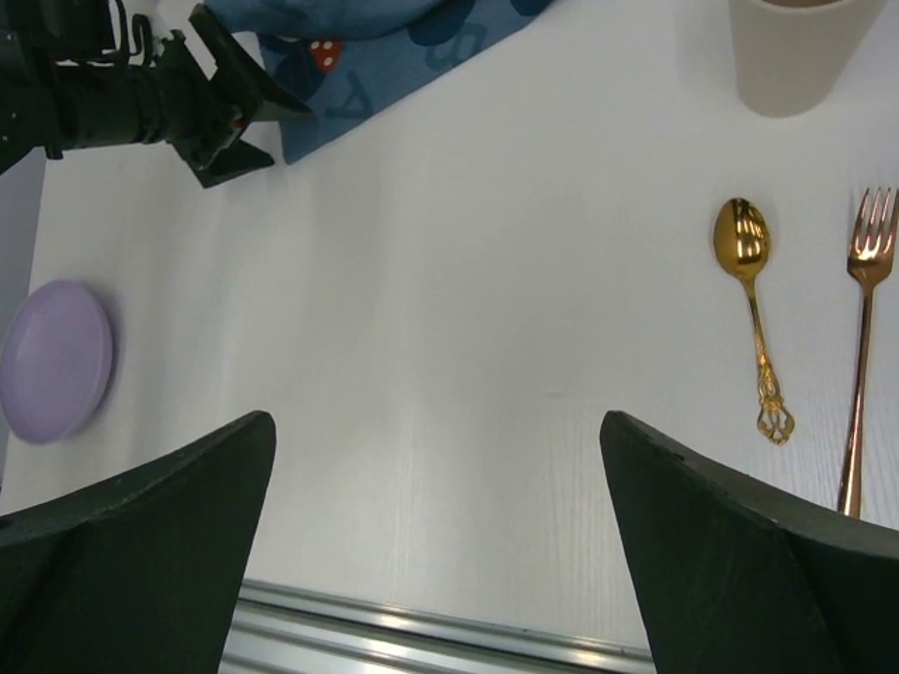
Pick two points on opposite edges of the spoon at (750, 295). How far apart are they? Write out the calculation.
True span ~ 16.4 cm
Opposite edges: (734, 198), (775, 445)
Span in pixels = sqrt((775 - 734)**2 + (445 - 198)**2) = 250 px
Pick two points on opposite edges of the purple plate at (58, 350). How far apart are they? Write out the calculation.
True span ~ 20.2 cm
Opposite edges: (56, 281), (56, 440)
Span in pixels = 440 - 281 = 159 px
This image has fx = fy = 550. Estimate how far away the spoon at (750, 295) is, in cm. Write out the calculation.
Depth = focal length * true span / span in pixels = 550 * 16.4 / 250 = 36.1 cm
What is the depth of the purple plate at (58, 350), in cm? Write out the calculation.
Depth = focal length * true span / span in pixels = 550 * 20.2 / 159 = 69.9 cm
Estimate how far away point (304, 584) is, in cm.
48.6
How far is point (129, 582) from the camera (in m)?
0.080
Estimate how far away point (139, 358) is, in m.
0.614
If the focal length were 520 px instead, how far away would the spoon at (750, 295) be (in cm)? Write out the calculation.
Depth = focal length * true span / span in pixels = 520 * 16.4 / 250 = 34.1 cm
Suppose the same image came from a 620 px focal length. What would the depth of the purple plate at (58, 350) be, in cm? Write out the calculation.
Depth = focal length * true span / span in pixels = 620 * 20.2 / 159 = 78.8 cm
